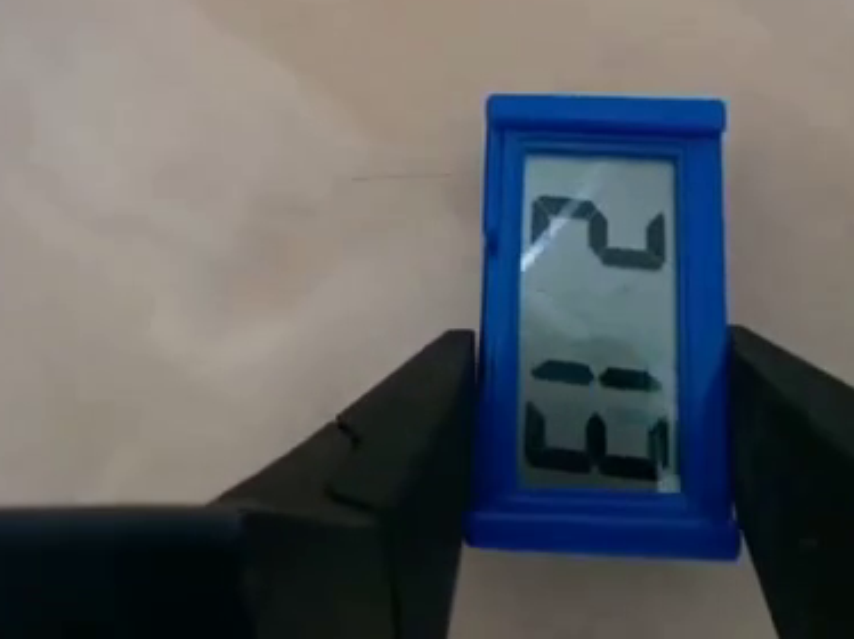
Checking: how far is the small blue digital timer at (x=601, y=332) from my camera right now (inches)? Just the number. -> 3.8
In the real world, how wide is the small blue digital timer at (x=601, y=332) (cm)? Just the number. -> 3.2
